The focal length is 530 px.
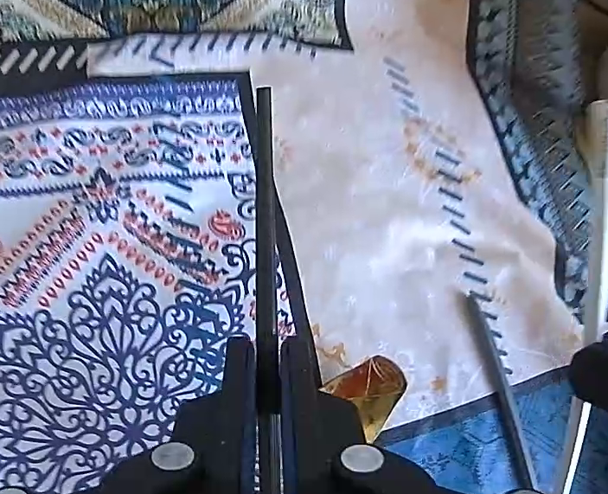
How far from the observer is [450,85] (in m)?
0.33

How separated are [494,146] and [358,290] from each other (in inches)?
5.87

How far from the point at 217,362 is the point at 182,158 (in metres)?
0.10

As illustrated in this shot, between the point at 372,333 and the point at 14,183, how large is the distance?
0.585ft

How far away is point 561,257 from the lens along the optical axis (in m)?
0.29

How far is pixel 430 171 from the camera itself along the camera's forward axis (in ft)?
0.94

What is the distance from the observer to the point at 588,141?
1.194ft

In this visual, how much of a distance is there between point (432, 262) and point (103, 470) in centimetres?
18.6

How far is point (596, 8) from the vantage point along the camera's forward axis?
0.36m

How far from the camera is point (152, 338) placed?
0.21m

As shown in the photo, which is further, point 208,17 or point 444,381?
point 208,17

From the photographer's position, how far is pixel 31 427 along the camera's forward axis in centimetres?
18.1

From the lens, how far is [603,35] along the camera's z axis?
1.231ft

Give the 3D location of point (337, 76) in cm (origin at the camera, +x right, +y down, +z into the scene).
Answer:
(2.0, -9.8, 29.7)

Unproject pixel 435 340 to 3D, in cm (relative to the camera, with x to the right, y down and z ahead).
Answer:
(6.5, 4.6, 25.4)

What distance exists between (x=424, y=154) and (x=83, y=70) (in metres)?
0.19

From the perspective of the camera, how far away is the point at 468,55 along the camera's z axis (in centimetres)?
34.4

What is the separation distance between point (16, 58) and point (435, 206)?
0.786 feet

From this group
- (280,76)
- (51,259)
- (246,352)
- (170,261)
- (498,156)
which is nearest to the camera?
(246,352)

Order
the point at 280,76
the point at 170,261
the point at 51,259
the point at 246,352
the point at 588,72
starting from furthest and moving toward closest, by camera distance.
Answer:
1. the point at 588,72
2. the point at 280,76
3. the point at 170,261
4. the point at 51,259
5. the point at 246,352

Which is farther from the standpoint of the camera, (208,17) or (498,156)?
(498,156)

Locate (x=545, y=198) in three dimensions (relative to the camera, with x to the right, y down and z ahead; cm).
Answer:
(15.9, -3.0, 32.4)

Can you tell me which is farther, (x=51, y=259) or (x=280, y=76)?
(x=280, y=76)
